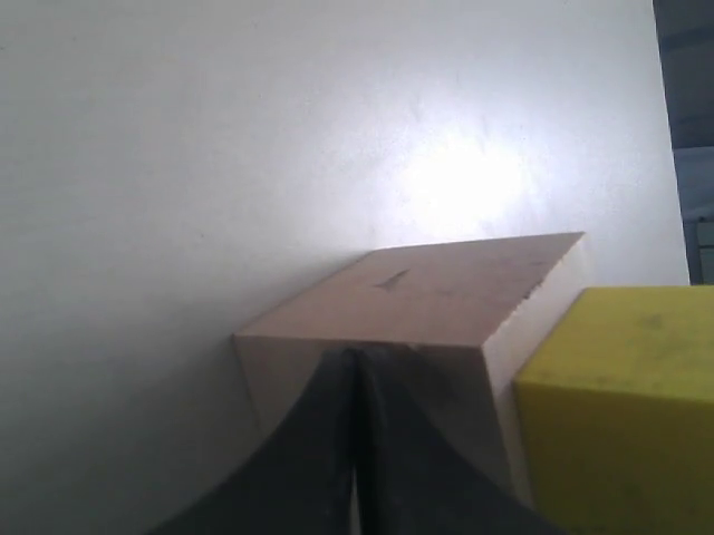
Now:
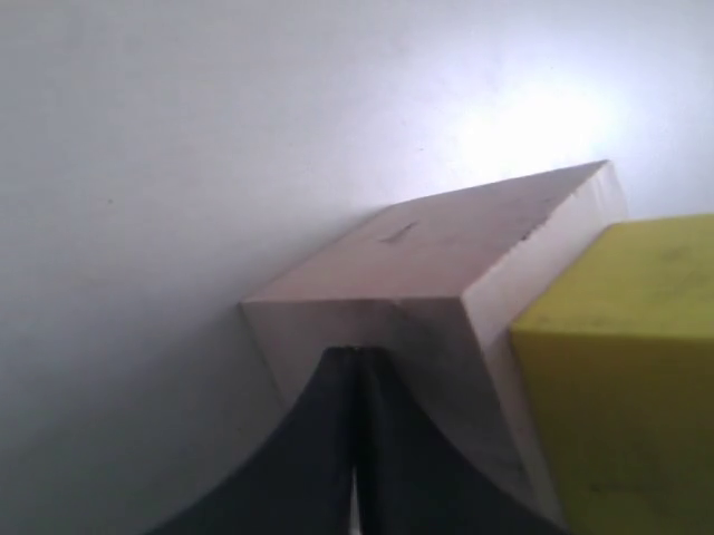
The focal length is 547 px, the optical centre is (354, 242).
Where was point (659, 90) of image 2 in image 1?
[601, 161]
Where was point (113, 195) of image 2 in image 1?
[206, 225]
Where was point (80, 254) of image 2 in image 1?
[180, 276]
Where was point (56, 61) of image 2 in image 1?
[172, 107]
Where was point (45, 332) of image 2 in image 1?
[149, 343]
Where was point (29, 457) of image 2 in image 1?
[130, 456]
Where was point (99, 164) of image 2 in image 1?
[198, 198]
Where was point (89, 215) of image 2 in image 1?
[188, 242]
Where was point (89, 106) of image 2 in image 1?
[194, 147]
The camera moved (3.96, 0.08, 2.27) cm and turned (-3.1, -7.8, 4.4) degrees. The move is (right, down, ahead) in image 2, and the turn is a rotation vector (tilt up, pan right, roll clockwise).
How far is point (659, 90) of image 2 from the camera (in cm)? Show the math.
Match in image 1: (601, 161)
Lens distortion: small
Corrected for the turn = (601, 161) rotated by (3.1, 7.8, -4.4) degrees = (692, 100)
Disparity in x = 692 − 659 = 33 px
Pixels from centre = 692 − 354 = 338 px
Depth = (focal length × move right − pixels from centre × move ahead) / disparity = (547 × 3.96 − 338 × 2.27) / 33 = (2166.12 − 767.26) / 33 = 1398.86 / 33 = 42.4 cm
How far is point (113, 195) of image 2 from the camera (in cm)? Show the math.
Match in image 1: (206, 225)
Lens distortion: small
Corrected for the turn = (206, 225) rotated by (3.1, 7.8, -4.4) degrees = (281, 204)
Disparity in x = 281 − 113 = 168 px
Pixels from centre = 281 − 354 = -73 px
Depth = (focal length × move right − pixels from centre × move ahead) / disparity = (547 × 3.96 − (-73) × 2.27) / 168 = (2166.12 − (-165.71)) / 168 = 2331.83 / 168 = 13.9 cm
